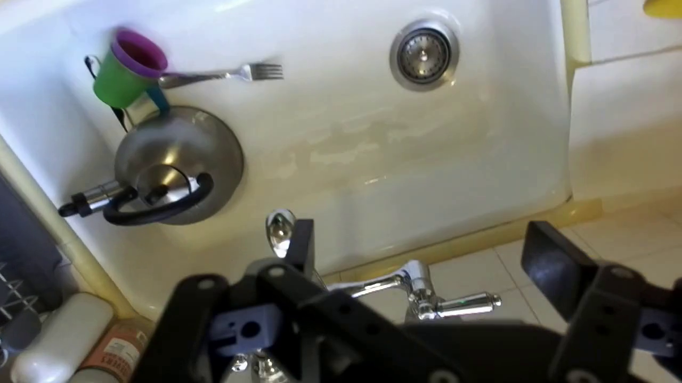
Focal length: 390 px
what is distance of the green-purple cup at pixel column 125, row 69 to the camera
I'd estimate 56.4 centimeters.
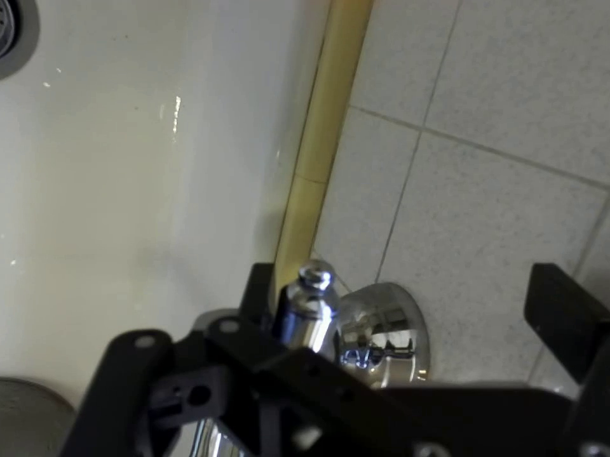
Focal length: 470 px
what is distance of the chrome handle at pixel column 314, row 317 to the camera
I'd estimate 14.2 centimeters.
